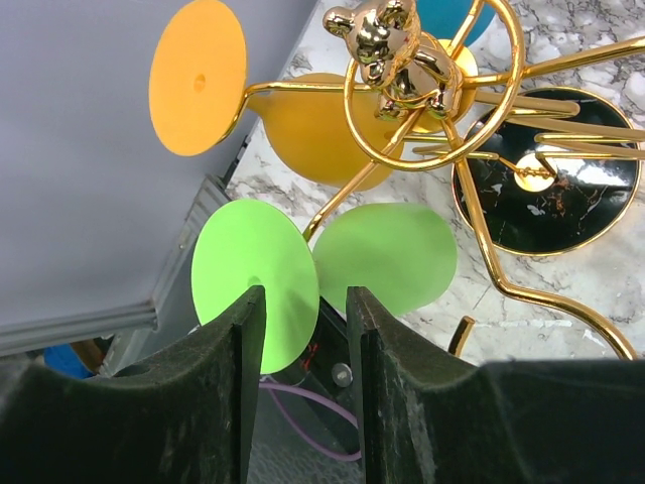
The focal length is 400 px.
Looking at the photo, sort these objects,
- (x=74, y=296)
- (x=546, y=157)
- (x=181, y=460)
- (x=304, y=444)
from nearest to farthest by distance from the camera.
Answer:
(x=181, y=460)
(x=546, y=157)
(x=304, y=444)
(x=74, y=296)

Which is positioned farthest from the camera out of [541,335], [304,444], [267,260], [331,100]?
[304,444]

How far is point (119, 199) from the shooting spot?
565mm

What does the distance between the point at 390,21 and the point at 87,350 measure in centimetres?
206.2

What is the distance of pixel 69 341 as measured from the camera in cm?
63.3

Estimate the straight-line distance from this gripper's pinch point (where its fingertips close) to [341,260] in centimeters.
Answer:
7.9

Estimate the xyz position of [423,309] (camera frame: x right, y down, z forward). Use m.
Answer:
(0.111, 0.073, 0.444)

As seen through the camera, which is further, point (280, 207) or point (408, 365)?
point (280, 207)

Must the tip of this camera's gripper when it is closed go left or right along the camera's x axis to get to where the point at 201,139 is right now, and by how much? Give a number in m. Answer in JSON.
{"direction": "left", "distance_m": 0.053}

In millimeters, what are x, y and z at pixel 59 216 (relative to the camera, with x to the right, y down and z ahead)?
(-350, -36, 520)

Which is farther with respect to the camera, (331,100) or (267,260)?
(331,100)

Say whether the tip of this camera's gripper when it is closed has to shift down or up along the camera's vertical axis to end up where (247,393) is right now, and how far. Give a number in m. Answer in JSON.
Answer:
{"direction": "down", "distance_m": 0.023}

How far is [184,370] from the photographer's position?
0.073 metres

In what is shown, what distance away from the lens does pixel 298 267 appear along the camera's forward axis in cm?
15.4

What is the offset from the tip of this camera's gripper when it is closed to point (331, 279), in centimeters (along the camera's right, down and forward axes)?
(1.1, 0.2, 7.3)

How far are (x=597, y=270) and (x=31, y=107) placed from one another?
585 mm

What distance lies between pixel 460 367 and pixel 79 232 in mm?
610

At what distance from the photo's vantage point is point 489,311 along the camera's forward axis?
0.404 m

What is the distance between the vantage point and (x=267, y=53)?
559 millimetres

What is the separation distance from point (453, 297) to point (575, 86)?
232 mm

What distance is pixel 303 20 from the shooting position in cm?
55.3

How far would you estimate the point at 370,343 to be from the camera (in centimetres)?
9.5

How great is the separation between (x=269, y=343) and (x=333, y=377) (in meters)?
0.370

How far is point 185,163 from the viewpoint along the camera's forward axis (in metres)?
0.607

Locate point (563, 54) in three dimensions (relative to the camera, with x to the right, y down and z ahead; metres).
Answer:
(0.222, -0.175, 0.364)

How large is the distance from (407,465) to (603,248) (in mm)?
369
